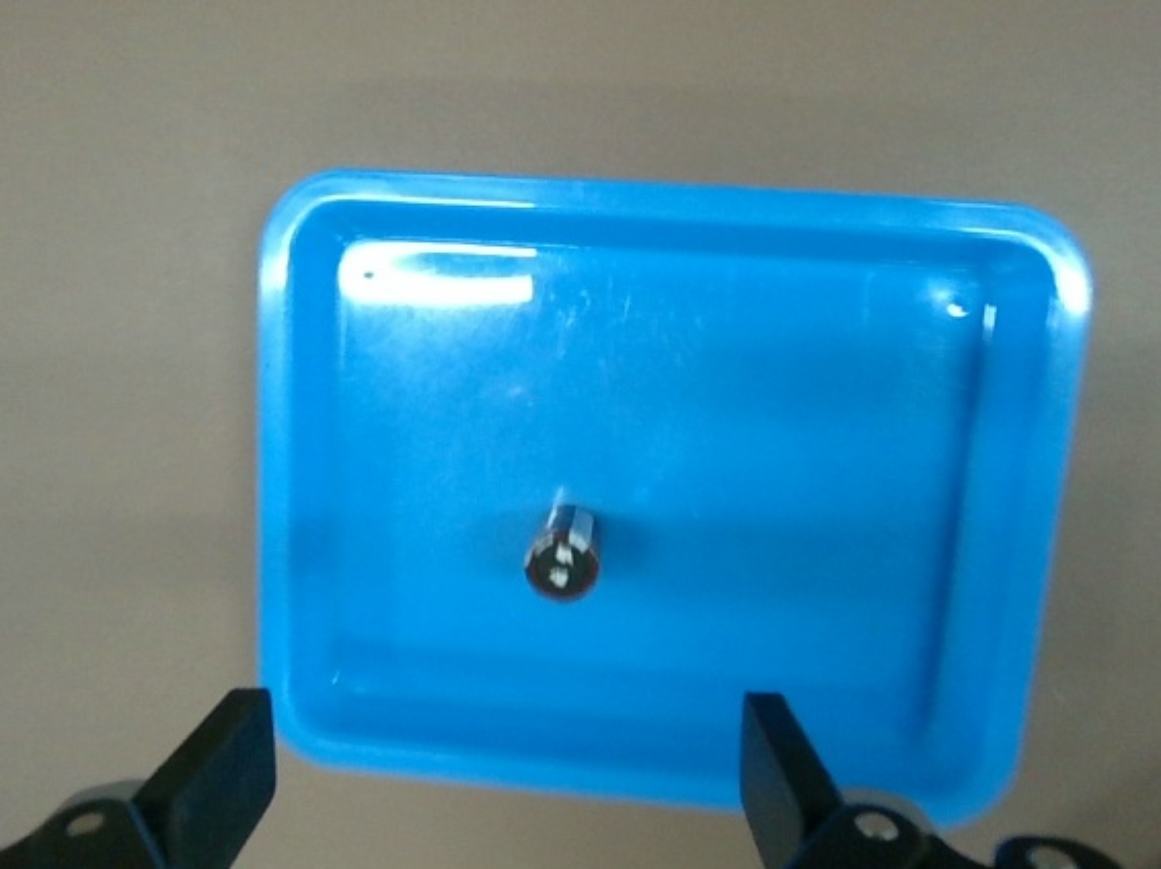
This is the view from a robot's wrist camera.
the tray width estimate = 33.5 cm
